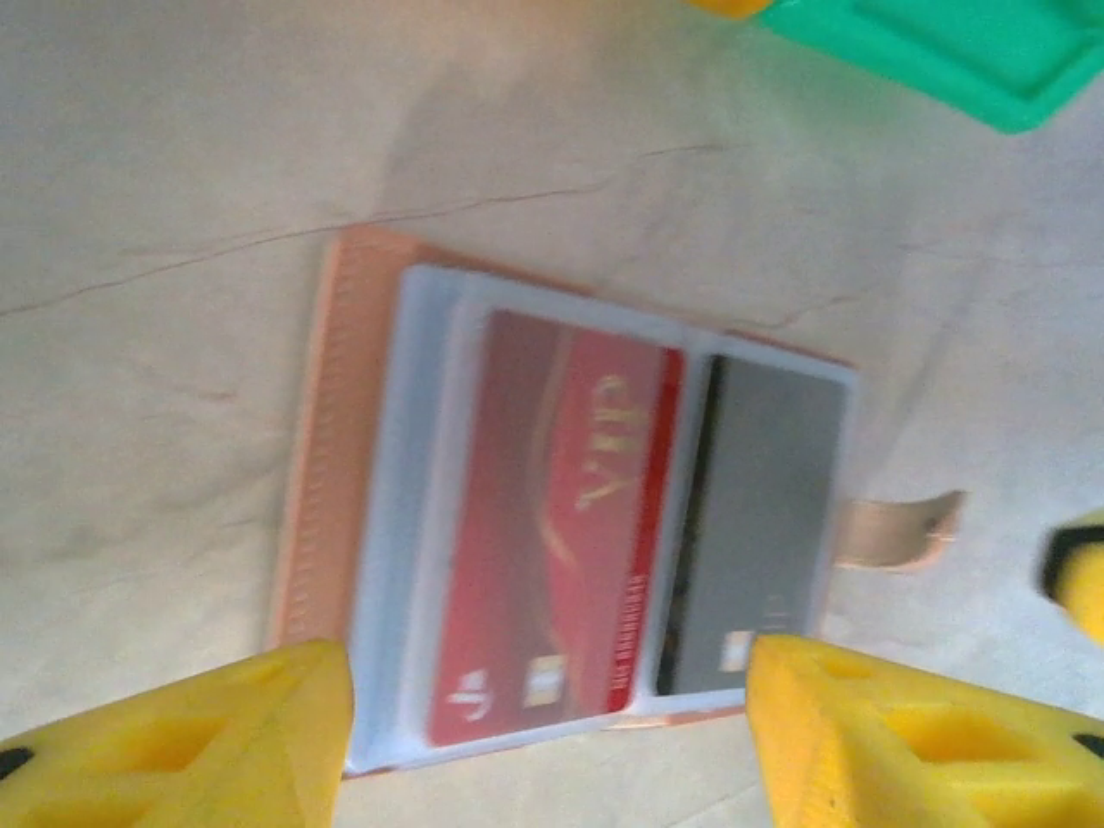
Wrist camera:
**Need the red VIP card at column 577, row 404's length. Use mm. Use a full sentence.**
From one end to the other, the red VIP card at column 577, row 404 is roughly 85 mm.

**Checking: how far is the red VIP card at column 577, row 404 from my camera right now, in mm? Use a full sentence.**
The picture puts the red VIP card at column 577, row 404 at a depth of 140 mm.

